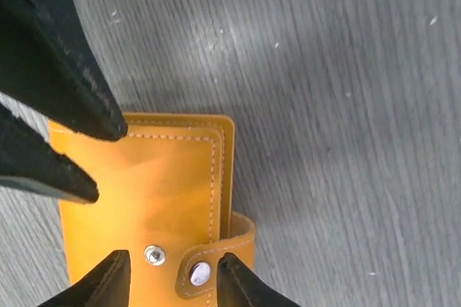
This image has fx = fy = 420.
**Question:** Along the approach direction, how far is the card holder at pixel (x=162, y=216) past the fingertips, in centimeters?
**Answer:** 1.9 centimeters

